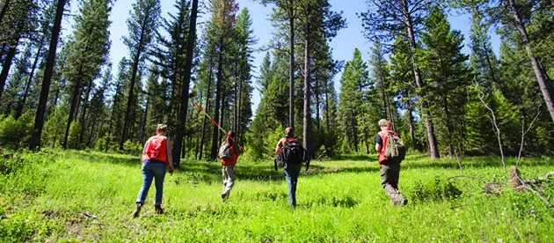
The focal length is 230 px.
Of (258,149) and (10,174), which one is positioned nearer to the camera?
(10,174)

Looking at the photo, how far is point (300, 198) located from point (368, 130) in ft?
116

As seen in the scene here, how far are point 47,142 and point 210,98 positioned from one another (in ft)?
66.0

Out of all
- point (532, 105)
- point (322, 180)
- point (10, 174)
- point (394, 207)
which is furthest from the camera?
point (532, 105)

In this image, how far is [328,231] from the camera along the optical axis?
347 cm

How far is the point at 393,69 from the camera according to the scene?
2389 centimetres

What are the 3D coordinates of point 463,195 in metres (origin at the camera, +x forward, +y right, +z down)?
(4.59, 3.72, 1.48)

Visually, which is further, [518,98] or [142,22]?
[518,98]

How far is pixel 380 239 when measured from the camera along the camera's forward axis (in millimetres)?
3055

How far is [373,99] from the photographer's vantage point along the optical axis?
111 feet

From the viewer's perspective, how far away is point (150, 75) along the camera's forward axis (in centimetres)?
3381

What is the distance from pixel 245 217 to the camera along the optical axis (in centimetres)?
447

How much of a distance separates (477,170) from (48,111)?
5323cm

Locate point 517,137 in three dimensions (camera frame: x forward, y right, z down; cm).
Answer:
(2288, 2385, 161)

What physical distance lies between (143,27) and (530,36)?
98.5ft

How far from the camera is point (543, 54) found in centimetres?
1201

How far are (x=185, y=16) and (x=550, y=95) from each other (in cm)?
2432

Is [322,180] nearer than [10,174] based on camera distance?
No

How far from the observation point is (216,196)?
628cm

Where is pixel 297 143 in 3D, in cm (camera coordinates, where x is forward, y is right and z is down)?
(528, 47, 51)

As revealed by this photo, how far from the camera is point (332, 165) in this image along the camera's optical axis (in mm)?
14023

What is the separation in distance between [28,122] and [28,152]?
2125cm

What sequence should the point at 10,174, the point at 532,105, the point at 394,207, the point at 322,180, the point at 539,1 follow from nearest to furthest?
the point at 394,207 < the point at 10,174 < the point at 322,180 < the point at 539,1 < the point at 532,105
